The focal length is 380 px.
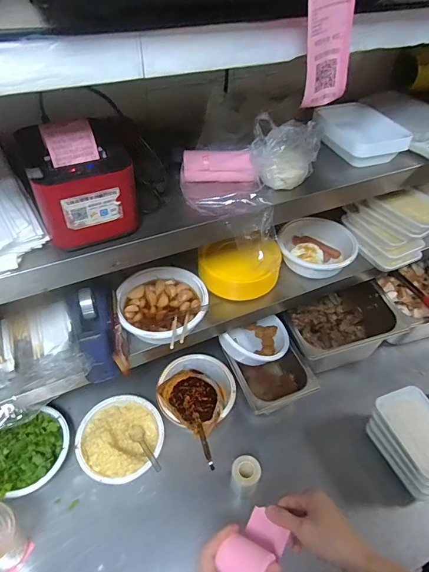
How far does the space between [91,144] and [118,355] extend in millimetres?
326

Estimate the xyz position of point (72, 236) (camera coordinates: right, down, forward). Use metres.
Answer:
(-0.180, -0.063, 0.484)

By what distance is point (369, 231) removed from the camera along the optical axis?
0.836 meters

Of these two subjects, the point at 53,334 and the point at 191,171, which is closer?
the point at 191,171

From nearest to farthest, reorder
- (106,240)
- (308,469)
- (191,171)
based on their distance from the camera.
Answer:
(106,240)
(191,171)
(308,469)

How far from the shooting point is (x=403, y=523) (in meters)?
0.743

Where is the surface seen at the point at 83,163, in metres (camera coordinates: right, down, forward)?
(-0.163, -0.153, 0.474)

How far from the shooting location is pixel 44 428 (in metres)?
0.784

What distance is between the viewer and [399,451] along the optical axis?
750 mm

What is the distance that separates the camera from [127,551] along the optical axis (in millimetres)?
683

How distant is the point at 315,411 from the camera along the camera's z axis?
92.7 cm

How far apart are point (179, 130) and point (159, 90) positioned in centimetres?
10.7

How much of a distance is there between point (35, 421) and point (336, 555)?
0.612 metres

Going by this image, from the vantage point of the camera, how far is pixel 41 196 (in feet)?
1.463

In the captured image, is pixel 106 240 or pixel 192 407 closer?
pixel 106 240

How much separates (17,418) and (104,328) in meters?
0.199

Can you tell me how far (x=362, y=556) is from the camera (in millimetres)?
443

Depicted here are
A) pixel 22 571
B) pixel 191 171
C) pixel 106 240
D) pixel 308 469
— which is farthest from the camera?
pixel 308 469

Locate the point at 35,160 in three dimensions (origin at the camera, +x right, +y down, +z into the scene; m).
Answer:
(-0.220, -0.153, 0.465)

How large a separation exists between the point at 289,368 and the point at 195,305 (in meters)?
0.316

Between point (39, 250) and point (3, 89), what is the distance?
0.680 ft

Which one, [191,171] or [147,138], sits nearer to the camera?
[191,171]

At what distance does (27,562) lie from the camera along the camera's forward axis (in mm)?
669
